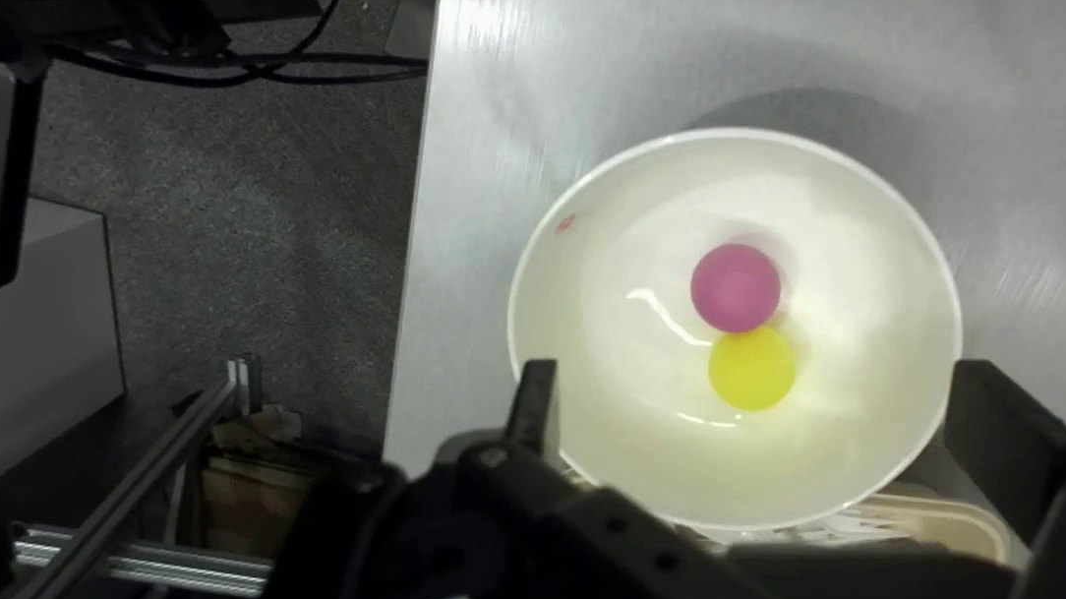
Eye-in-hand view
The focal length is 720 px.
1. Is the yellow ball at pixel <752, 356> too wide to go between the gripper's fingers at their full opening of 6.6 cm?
No
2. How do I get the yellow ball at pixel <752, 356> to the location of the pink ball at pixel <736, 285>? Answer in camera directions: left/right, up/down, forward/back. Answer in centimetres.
0.9 to the left; 3.2 up; 0.9 back
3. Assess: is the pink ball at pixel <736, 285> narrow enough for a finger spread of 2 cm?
No
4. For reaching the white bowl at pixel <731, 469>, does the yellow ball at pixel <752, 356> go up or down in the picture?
down
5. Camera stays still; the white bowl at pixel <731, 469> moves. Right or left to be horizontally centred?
left
